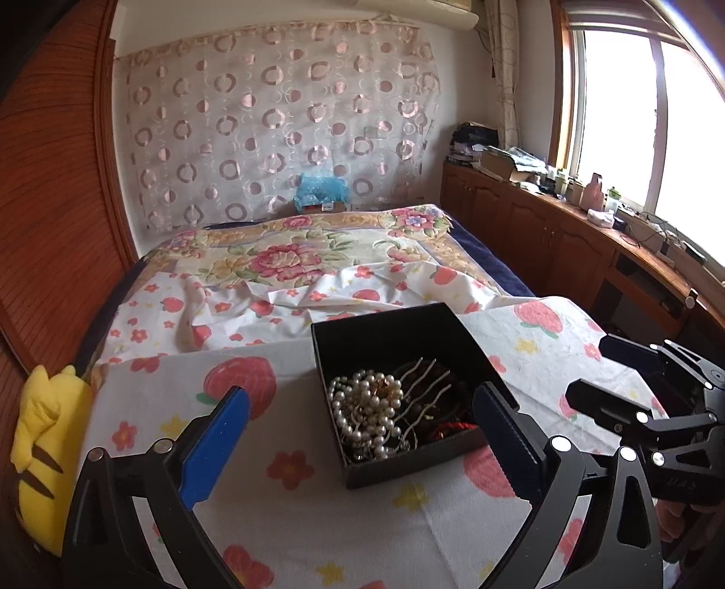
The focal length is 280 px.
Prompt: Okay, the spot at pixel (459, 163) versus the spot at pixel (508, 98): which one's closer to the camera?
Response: the spot at pixel (508, 98)

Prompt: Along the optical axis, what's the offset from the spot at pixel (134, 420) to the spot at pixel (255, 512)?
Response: approximately -4 cm

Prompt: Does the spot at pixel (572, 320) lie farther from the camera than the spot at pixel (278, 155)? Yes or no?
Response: no

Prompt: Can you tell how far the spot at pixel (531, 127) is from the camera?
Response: approximately 142 cm

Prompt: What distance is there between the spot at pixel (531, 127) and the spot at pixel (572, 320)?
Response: approximately 194 cm

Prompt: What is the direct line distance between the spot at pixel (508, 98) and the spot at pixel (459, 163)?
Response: approximately 69 cm

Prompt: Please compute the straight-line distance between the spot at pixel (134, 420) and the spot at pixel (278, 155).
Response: approximately 190 cm

